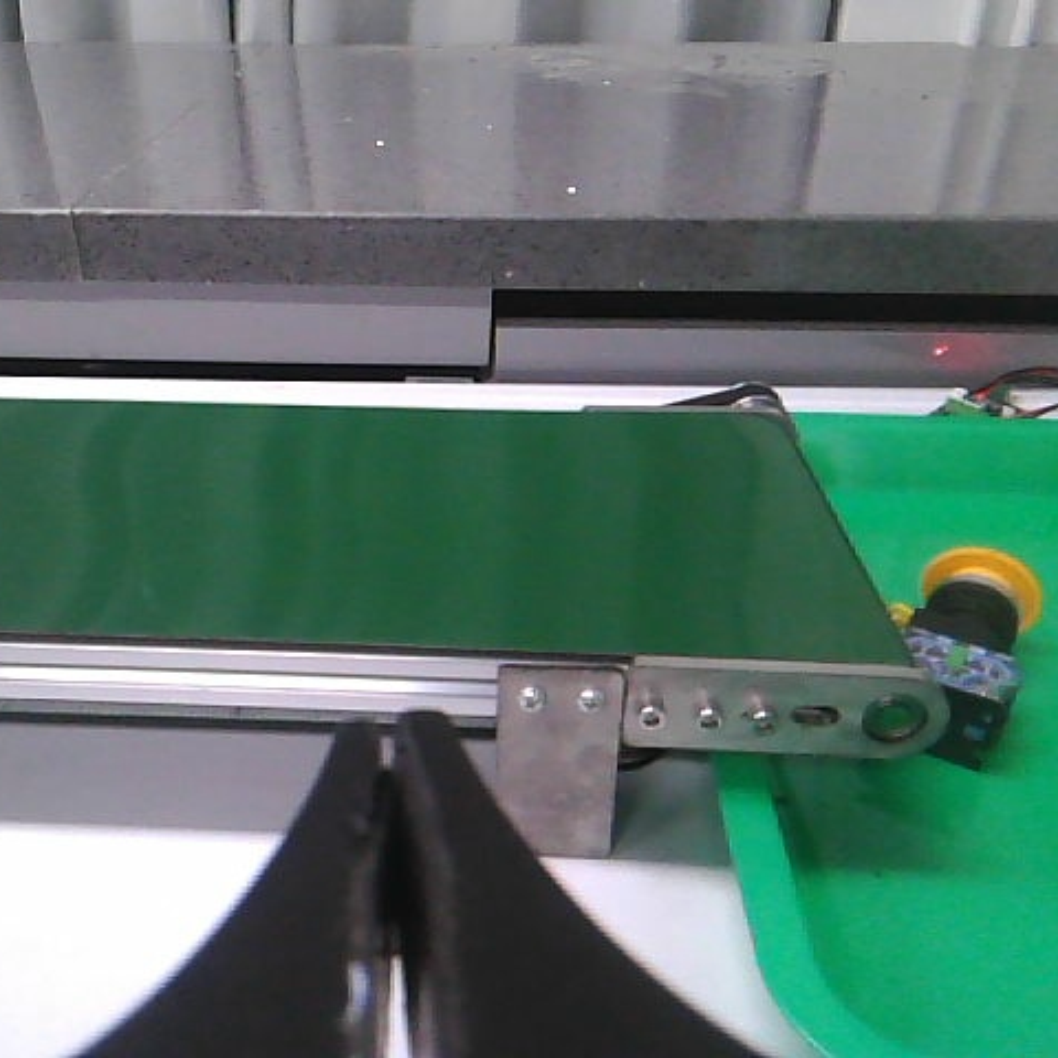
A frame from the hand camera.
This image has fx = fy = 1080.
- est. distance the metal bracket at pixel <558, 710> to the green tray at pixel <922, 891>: 11.4 cm
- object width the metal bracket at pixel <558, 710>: 3.2 cm
